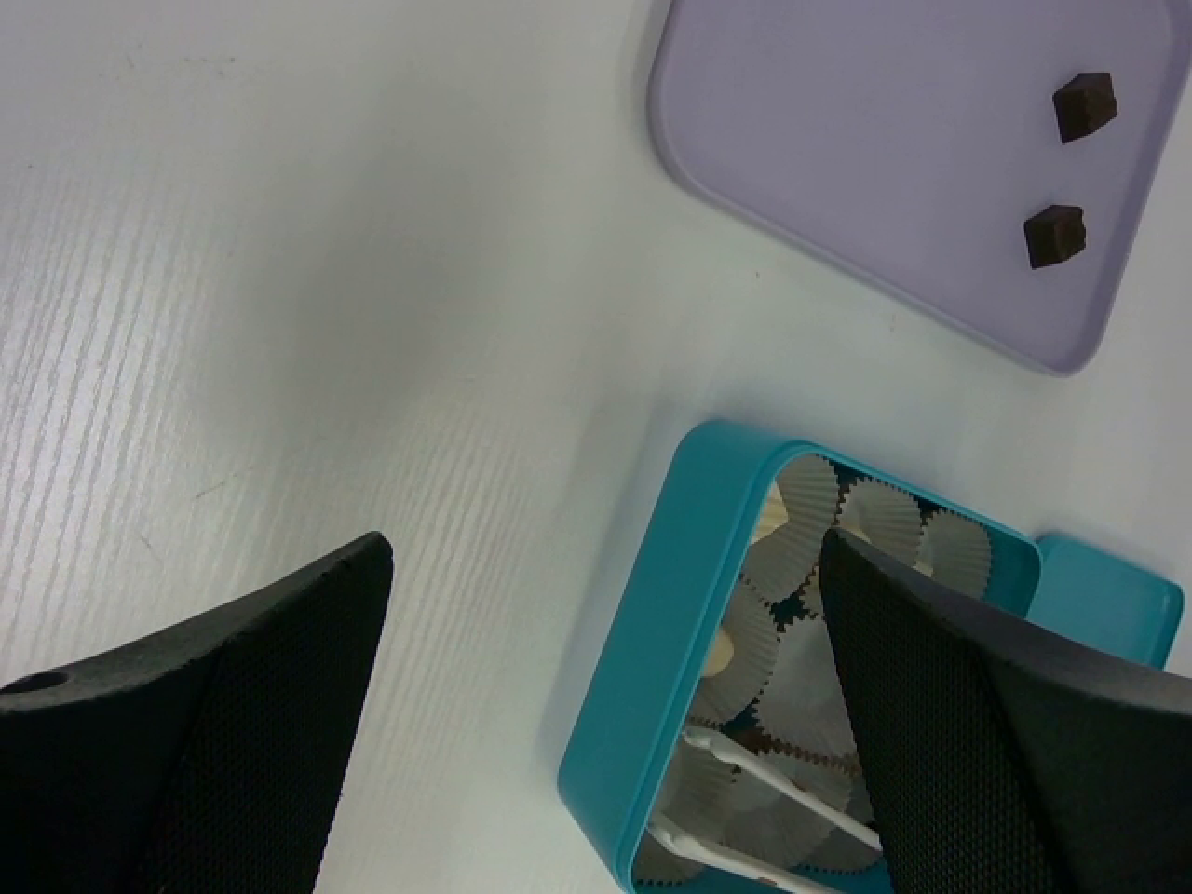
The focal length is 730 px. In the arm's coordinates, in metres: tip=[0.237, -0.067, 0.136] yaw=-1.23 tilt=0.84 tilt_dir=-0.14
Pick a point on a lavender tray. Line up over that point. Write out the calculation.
Lavender tray: pixel (883, 131)
Going straight down, the gripper lands at: (440, 453)
Error right in the picture ≈ 0.203 m
Error up in the picture ≈ 0.132 m
Picture right, in the arm's axes = (cos(yaw), sin(yaw)) = (cos(-1.23), sin(-1.23)) = (0.334, -0.942)
Picture up, in the arm's axes = (-sin(yaw), cos(yaw)) = (0.942, 0.334)
Move = error right × picture right + error up × picture up = 0.203 × (0.334, -0.942) + 0.132 × (0.942, 0.334) = (0.192, -0.147) m
New position = tip + move = (0.237, -0.067) + (0.192, -0.147) = (0.429, -0.214) m
Length of the move = √(0.192² + (-0.147)²) = 0.242 m
Lined up before moving (within 0.02 m)? 0.242 ≥ 0.02, so no
